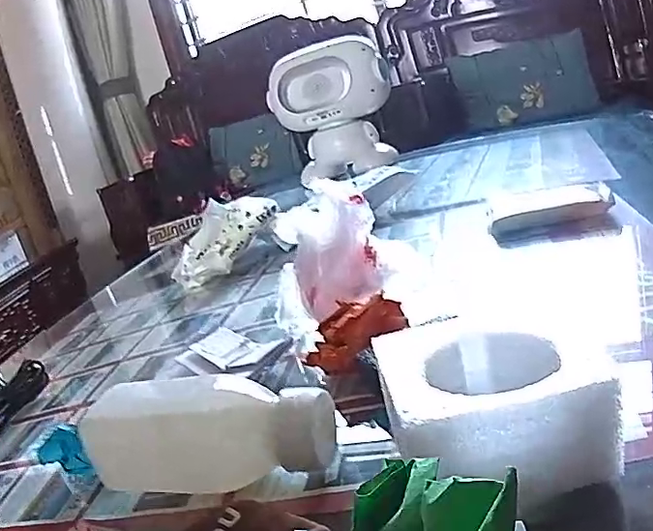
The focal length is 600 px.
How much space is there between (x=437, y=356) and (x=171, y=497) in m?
0.170

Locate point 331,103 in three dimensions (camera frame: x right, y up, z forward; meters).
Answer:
(0.004, 0.341, 1.220)

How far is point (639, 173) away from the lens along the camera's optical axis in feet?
2.154

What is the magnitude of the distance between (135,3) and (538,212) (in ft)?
8.835

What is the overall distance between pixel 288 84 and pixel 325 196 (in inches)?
35.44

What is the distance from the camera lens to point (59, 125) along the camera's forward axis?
254.2 centimetres

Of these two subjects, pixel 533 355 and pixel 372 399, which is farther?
pixel 372 399

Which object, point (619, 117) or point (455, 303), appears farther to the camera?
point (619, 117)

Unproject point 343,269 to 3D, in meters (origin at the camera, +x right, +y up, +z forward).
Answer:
(0.012, -0.003, 0.431)

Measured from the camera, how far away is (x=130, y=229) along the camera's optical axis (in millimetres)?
2247

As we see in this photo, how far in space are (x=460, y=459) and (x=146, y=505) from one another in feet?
0.638

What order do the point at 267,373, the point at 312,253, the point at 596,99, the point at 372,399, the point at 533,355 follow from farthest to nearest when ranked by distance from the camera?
the point at 596,99 → the point at 312,253 → the point at 267,373 → the point at 372,399 → the point at 533,355

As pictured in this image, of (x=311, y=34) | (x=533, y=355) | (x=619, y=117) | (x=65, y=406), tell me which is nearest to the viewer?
(x=533, y=355)

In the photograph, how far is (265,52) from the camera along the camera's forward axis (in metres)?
2.445

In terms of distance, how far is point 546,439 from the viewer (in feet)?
0.628

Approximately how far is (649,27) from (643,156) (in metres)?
1.575

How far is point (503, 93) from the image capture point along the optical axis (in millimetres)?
2063

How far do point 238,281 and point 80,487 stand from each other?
37.5cm

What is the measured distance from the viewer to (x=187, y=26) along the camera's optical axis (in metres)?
2.671

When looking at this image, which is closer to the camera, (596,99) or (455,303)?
(455,303)

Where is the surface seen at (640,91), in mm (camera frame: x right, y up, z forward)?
(1123, 705, 1933)

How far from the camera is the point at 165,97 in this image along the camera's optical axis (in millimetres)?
2640

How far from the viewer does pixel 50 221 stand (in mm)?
2746
